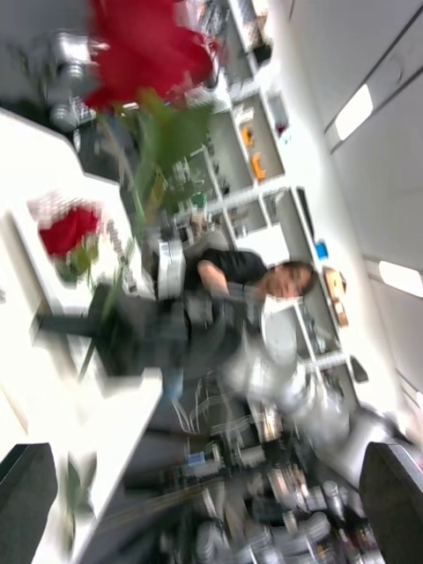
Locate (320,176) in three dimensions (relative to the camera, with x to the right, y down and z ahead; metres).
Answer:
(1.444, -1.381, 4.498)

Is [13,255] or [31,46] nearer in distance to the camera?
[13,255]

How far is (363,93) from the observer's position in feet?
11.74

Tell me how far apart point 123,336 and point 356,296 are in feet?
14.87

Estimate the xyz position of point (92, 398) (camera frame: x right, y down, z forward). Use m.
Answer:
(-0.221, 0.220, 0.649)

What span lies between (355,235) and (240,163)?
5.750 ft

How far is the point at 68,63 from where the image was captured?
1.68 metres

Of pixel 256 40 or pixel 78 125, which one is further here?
pixel 256 40

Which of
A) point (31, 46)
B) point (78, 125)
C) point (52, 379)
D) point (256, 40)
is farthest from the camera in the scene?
point (256, 40)

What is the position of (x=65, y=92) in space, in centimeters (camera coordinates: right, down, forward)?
(-78.4, -103.8, 186.3)

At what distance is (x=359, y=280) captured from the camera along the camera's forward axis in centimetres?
442.3

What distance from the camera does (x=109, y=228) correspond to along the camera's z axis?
0.82 m

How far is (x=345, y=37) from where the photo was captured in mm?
3664

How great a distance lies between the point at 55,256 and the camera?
0.62 metres

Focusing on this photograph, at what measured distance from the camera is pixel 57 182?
0.58 m

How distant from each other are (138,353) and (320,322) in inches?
150.48

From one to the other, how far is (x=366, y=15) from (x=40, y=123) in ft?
10.51

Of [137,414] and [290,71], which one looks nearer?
[137,414]

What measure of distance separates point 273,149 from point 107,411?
13.843 feet

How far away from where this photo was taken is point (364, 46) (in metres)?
3.39

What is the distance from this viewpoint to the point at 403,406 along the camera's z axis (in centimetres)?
427.1

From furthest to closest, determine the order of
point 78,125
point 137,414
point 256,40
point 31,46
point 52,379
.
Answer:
point 256,40 → point 31,46 → point 78,125 → point 137,414 → point 52,379

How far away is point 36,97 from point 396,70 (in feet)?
9.73
